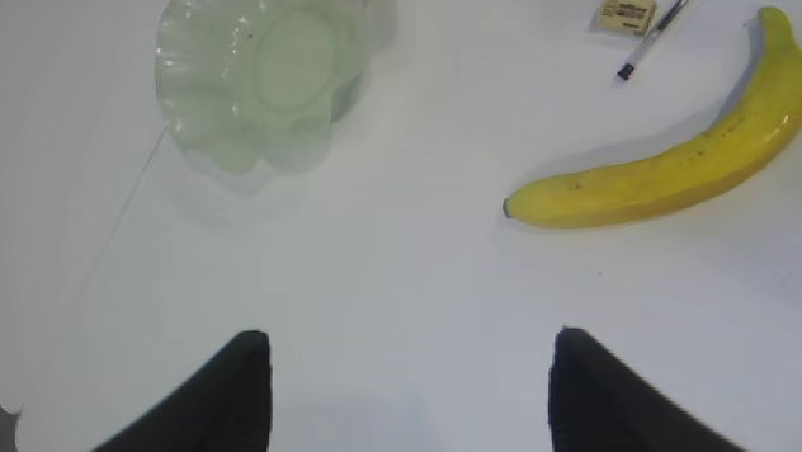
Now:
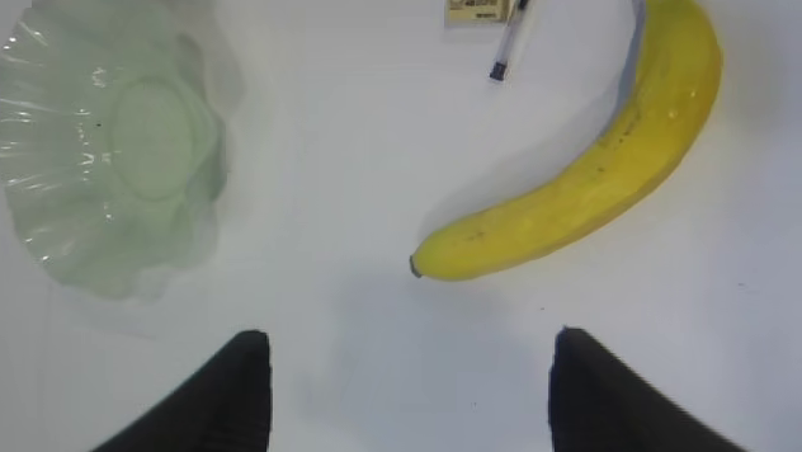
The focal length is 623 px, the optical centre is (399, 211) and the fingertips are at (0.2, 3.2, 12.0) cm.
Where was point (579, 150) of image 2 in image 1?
[682, 140]
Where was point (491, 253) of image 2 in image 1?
[582, 205]
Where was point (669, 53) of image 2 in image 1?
[778, 81]
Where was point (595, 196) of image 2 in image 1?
[689, 174]
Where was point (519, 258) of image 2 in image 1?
[606, 214]
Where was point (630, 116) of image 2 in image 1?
[734, 119]
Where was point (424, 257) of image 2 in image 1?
[518, 201]
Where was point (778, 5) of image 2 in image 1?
out of view
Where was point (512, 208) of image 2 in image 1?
[611, 171]
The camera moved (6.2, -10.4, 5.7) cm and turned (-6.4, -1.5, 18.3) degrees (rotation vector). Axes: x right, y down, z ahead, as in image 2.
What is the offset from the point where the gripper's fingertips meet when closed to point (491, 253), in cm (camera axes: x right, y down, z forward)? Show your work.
In image 1: (582, 205)
Lens distortion: small
Without the rotation = (582, 205) rotated by (6.4, 1.5, -18.3) degrees = (579, 75)
Parallax in y = 75 - 253 = -178 px
Pixels from centre = 75 - 211 = -136 px
Depth = (focal length × move down - pixels from centre × move ahead) / parallax = (623 × (-10.4) - (-136) × 5.7) / (-178) = (-6479.2 - (-775.2)) / (-178) = -5704 / (-178) = 32.0 cm
Right of the camera = (x - centre x) × depth / focal length = (491 - 399) × 32.0 / 623 = 4.7 cm
Down from the camera = (y - centre y) × depth / focal length = (253 - 211) × 32.0 / 623 = 2.2 cm
Offset = (right, down, depth) - fingertips = (4.7, 2.2, 32.0) - (0.2, 3.2, 12.0) = (4.5, -1.0, 20.0) cm
Would closing now pinch that exact spot? no
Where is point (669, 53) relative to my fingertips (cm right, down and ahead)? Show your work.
In image 1: (778, 81)
Lens distortion: small
Without the rotation = (778, 81) rotated by (6.4, 1.5, -18.3) degrees = (742, -119)
Parallax in y = -119 - 53 = -172 px
Pixels from centre = -119 - 211 = -330 px
Depth = (focal length × move down - pixels from centre × move ahead) / parallax = (623 × (-10.4) - (-330) × 5.7) / (-172) = (-6479.2 - (-1881)) / (-172) = -4598.2 / (-172) = 26.7 cm
Right of the camera = (x - centre x) × depth / focal length = (669 - 399) × 26.7 / 623 = 11.6 cm
Down from the camera = (y - centre y) × depth / focal length = (53 - 211) × 26.7 / 623 = -6.8 cm
Offset = (right, down, depth) - fingertips = (11.6, -6.8, 26.7) - (0.2, 3.2, 12.0) = (11.4, -10.0, 14.7) cm
Would closing now pinch that exact spot? no
